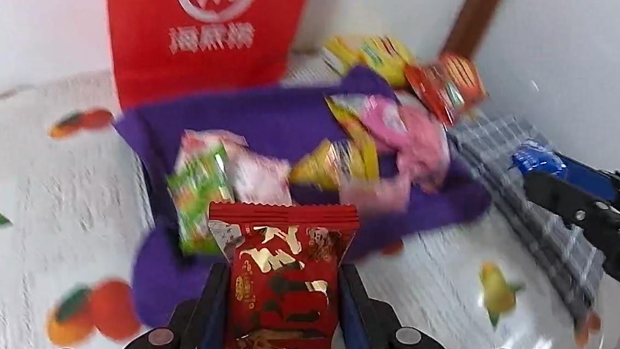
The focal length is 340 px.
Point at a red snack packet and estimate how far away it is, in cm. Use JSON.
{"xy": [284, 252], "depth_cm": 10.6}
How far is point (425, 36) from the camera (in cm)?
64.1
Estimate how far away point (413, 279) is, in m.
0.288
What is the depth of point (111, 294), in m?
0.227
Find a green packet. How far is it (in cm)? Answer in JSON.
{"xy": [202, 184], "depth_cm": 24.9}
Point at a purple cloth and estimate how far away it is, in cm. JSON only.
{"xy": [284, 122], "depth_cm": 39.1}
